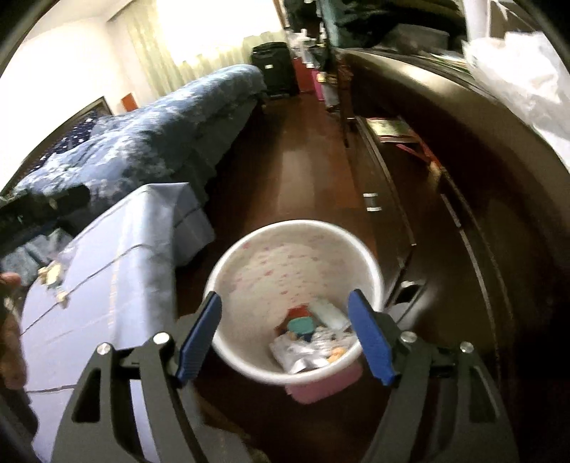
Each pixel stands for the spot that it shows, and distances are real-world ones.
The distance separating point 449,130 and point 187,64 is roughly 334 cm.
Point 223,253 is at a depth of 88 cm.
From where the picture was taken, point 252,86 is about 132 cm away.
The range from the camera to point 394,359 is 6 cm.
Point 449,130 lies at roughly 15 cm from the camera.
